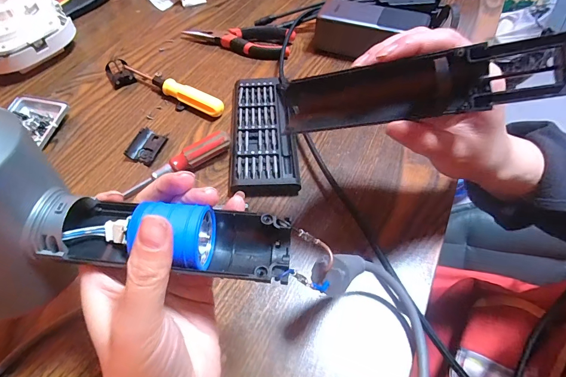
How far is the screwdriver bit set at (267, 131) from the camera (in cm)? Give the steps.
Edge pixels: (265, 78), (264, 195)
Real size across the line of sight ≈ 12.5 cm
Apparent size = √((265 - 264)² + (195 - 78)²) = 117 px
Focal length ≈ 330 px
Depth = focal length · real size / apparent size = 330 · 12.5 / 117 = 35.3 cm
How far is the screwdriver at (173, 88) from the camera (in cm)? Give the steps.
Edge pixels: (122, 65), (222, 113)
Real size across the line of sight ≈ 13.6 cm
Apparent size = √((222 - 122)² + (113 - 65)²) = 111 px
Depth = focal length · real size / apparent size = 330 · 13.6 / 111 = 40.4 cm
